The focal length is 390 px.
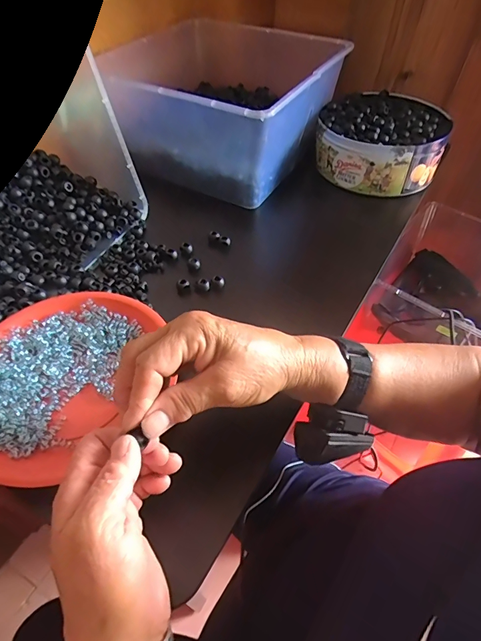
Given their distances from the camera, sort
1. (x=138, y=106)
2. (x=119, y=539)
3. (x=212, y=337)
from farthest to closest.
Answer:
(x=138, y=106) → (x=212, y=337) → (x=119, y=539)

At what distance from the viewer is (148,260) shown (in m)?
0.477

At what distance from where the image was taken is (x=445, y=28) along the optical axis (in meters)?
0.642

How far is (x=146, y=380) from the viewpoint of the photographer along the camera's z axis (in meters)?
0.241

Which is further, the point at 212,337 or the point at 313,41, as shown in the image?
the point at 313,41

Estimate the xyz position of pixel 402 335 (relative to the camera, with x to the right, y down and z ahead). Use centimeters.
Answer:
(31.5, 2.9, 75.4)

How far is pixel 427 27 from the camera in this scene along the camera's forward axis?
65.0cm

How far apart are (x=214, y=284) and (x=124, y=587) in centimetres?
31.6

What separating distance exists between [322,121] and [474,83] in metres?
0.395

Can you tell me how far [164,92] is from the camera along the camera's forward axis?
0.470m

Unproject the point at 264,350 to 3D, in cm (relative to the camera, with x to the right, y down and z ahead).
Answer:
(1.6, 2.0, 26.7)

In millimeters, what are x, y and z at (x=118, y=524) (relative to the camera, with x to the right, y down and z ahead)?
(-63, 106, 201)

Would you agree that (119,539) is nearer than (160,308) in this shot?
Yes

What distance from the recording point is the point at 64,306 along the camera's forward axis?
15.96 inches

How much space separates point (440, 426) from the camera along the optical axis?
0.331 metres

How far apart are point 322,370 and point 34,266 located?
362 mm

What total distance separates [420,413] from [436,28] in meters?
0.677

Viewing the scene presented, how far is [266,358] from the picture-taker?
26.5 cm

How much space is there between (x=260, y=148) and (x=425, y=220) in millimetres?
553

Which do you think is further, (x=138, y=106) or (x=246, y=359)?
(x=138, y=106)

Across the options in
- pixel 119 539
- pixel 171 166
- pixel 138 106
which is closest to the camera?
pixel 119 539

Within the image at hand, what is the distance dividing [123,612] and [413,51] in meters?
0.882

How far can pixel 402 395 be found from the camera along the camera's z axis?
0.313 m
